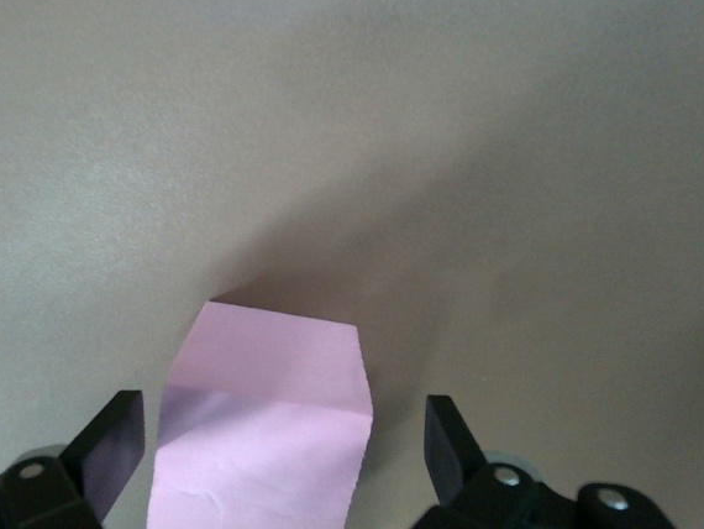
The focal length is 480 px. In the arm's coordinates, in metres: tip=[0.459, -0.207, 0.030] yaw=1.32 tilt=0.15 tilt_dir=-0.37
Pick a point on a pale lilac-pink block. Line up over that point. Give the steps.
Pale lilac-pink block: pixel (269, 430)
Going straight down, the gripper lands at: (285, 418)
Gap right in the picture ≈ -0.002 m
Gap up in the picture ≈ 0.013 m (as if seen from straight overhead; perspective puts the point's pixel below the landing spot)
Picture right, in the arm's axes = (cos(yaw), sin(yaw)) = (cos(1.32), sin(1.32)) = (0.248, 0.969)
Picture up, in the arm's axes = (-sin(yaw), cos(yaw)) = (-0.969, 0.248)
Move = gap right × picture right + gap up × picture up = -0.002 × (0.248, 0.969) + 0.013 × (-0.969, 0.248) = (-0.013, 0.001) m
Goal = tip + move = (0.459, -0.207) + (-0.013, 0.001) = (0.446, -0.206) m
Length of the move = √((-0.013)² + 0.001²) = 0.013 m
Lined up already (within 0.02 m)? 0.013 < 0.02, so yes
